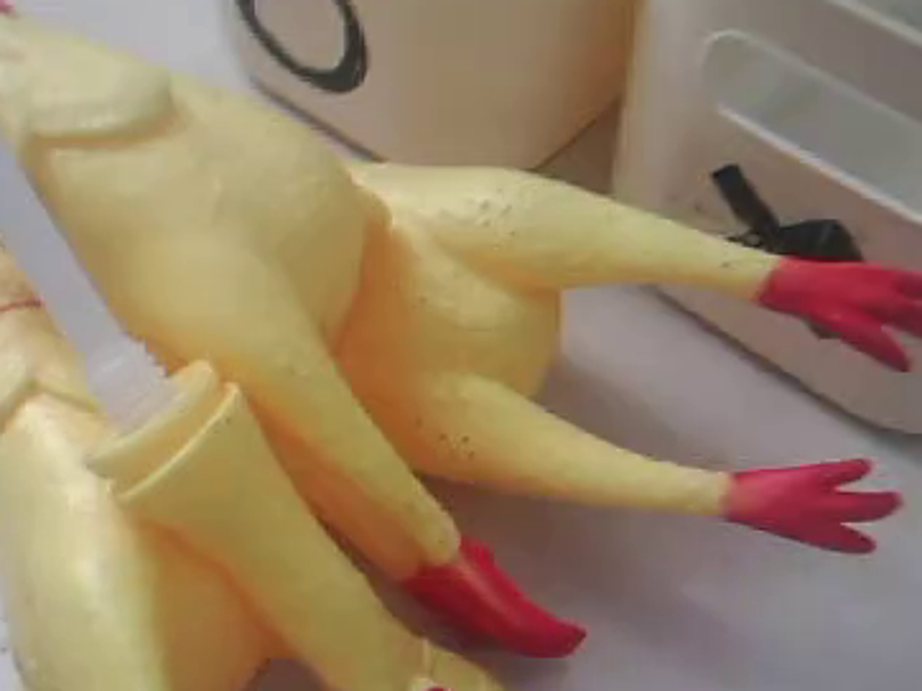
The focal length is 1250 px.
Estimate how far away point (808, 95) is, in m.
0.347
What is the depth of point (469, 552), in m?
0.309
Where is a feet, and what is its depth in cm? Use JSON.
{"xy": [801, 503], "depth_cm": 32.0}
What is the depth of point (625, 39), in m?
0.437
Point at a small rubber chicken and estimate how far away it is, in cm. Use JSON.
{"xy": [375, 304], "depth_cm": 35.4}
